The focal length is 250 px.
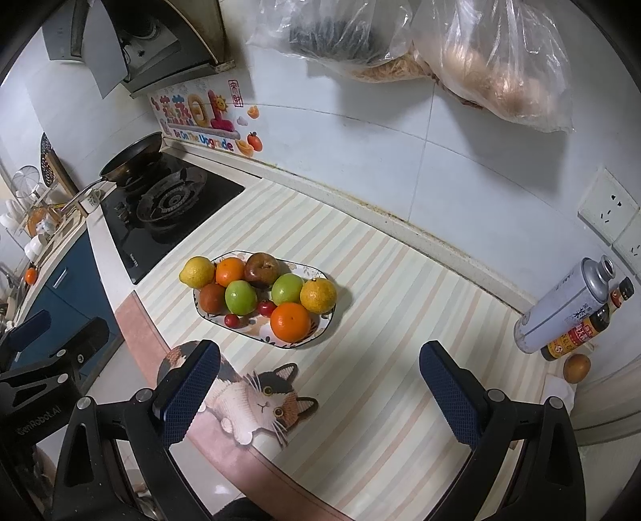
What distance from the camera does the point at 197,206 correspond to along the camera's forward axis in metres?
0.625

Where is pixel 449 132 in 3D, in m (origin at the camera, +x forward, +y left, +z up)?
(0.277, -0.188, 0.202)

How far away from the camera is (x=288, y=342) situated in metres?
0.378

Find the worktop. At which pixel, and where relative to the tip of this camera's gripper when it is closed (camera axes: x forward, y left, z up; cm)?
[401,321], offset (27.8, -14.2, -4.7)

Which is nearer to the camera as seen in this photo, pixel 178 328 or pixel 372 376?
pixel 372 376

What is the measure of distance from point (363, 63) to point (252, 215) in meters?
0.440

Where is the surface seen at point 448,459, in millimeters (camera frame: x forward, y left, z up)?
(264, -203, -293)

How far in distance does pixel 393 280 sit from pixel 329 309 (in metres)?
0.150

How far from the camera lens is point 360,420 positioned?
32.3 cm

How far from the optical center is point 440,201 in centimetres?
38.1

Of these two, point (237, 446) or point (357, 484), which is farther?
point (237, 446)

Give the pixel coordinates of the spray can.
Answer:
(565, 311)

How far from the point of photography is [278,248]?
518 mm

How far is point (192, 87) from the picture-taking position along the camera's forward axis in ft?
1.760

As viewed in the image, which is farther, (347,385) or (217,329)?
(217,329)

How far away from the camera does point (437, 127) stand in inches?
11.22

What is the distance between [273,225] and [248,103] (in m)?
0.315

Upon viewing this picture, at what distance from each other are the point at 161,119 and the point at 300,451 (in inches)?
53.18

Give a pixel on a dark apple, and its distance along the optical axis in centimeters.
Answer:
[263, 269], 41.3 centimeters

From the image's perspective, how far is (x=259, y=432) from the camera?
1.050ft
